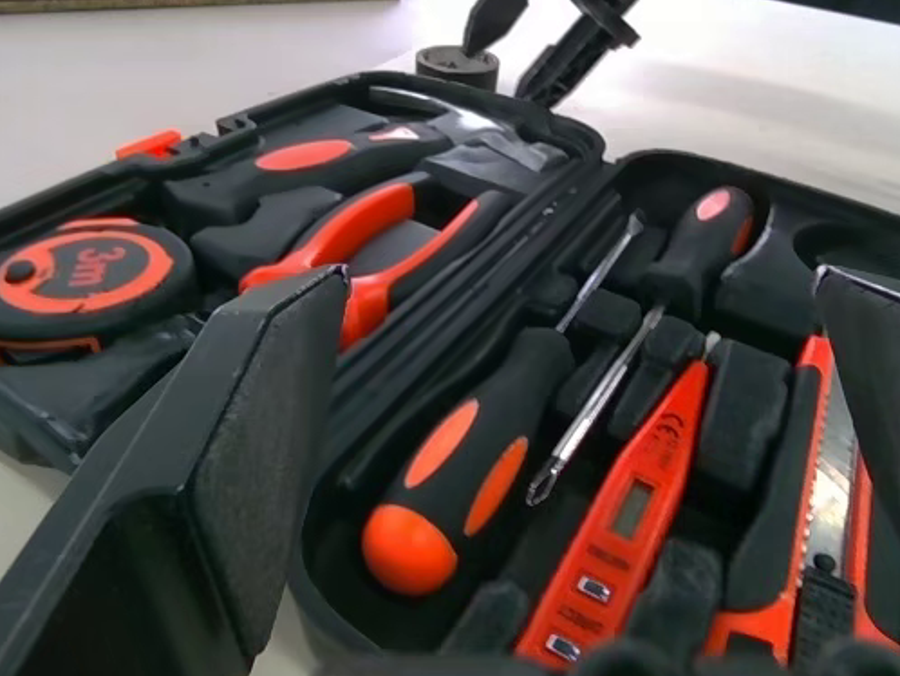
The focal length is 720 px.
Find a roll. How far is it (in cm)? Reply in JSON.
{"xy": [458, 67], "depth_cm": 41.6}
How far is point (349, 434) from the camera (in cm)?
16.8
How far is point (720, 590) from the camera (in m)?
0.15
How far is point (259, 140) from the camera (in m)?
0.29
